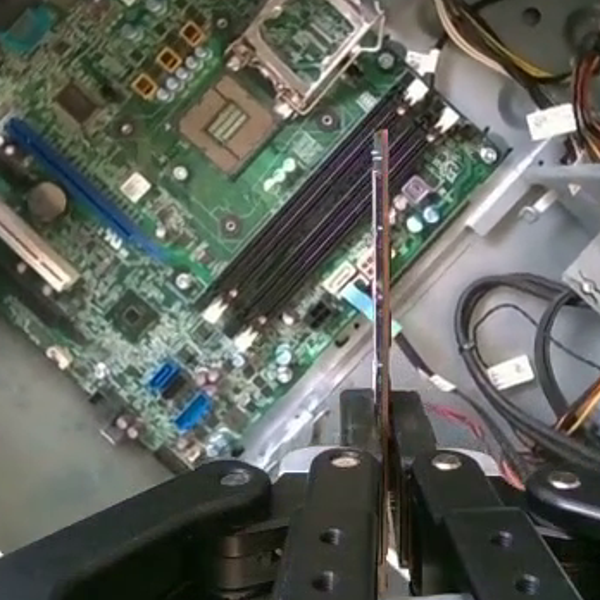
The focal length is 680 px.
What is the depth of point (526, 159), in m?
0.363
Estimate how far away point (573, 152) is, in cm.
34.7
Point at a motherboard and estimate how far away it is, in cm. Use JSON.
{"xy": [147, 181], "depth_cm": 36.1}
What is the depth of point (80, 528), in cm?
9.1
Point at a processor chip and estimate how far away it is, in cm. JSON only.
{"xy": [226, 125], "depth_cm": 35.7}
